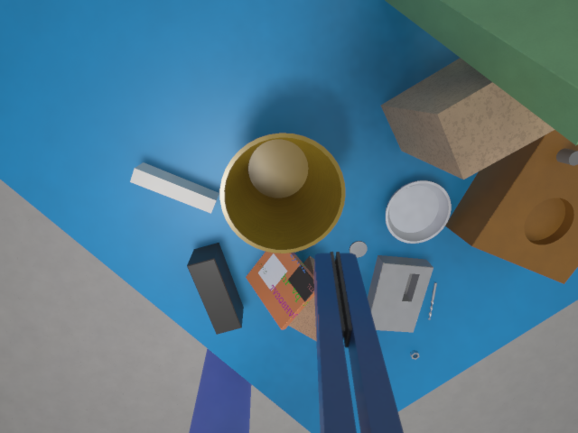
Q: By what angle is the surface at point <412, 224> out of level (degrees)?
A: 0
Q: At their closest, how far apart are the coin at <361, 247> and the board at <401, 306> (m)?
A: 0.015
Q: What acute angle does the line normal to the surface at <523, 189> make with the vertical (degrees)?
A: 0
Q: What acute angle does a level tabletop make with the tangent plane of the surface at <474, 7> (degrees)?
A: 55
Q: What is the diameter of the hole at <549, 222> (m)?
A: 0.048
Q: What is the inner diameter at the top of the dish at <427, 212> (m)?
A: 0.063
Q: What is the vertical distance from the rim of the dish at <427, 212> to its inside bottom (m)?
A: 0.011
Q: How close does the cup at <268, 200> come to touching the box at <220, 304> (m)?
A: 0.062
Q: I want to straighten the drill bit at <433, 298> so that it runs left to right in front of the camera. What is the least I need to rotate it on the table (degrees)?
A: 90
